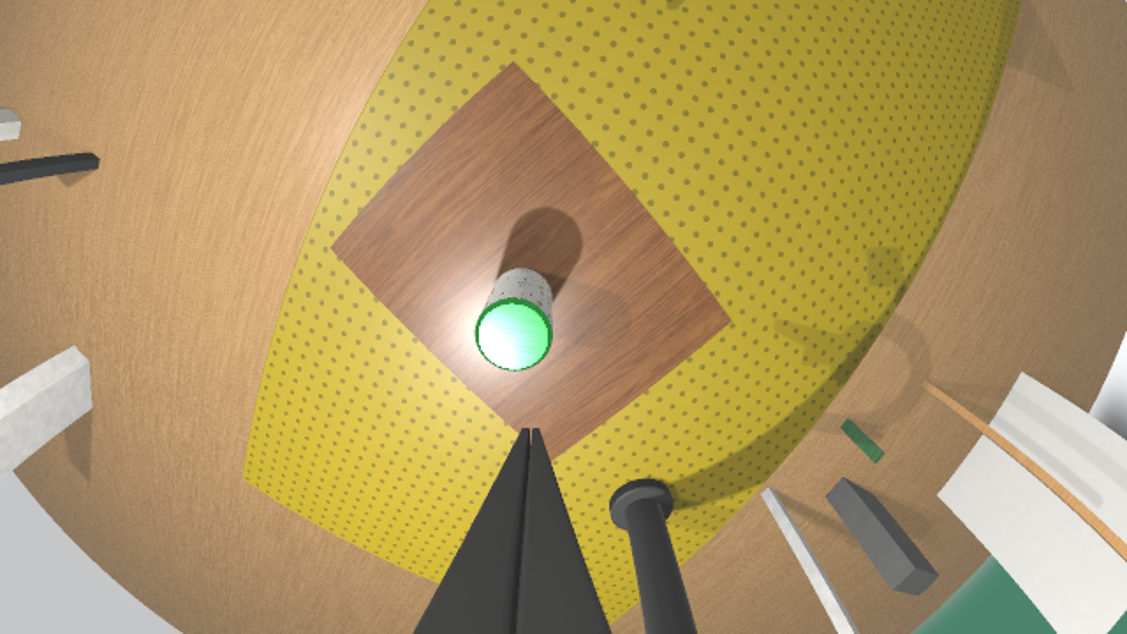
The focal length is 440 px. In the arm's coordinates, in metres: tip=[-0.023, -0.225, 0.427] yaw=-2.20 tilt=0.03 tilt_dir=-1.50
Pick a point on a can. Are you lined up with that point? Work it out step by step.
Can: at (516, 321)
Going straight down, the gripper lands at: (543, 257)
Offset right in the image ≈ -0.021 m
Offset up in the image ≈ -0.029 m
Image right, in the arm's axes = (cos(yaw), sin(yaw)) = (cos(-2.20), sin(-2.20)) = (-0.589, -0.808)
Image up, in the arm's axes = (-sin(yaw), cos(yaw)) = (0.808, -0.589)
Move = offset right × image right + offset up × image up = -0.021 × (-0.589, -0.808) + (-0.029) × (0.808, -0.589) = (-0.011, 0.034) m
Goal = tip + move = (-0.023, -0.225) + (-0.011, 0.034) = (-0.034, -0.191) m
Length of the move = √((-0.011)² + 0.034²) = 0.036 m
Lined up (within 0.02 m)? 0.036 ≥ 0.02, so no
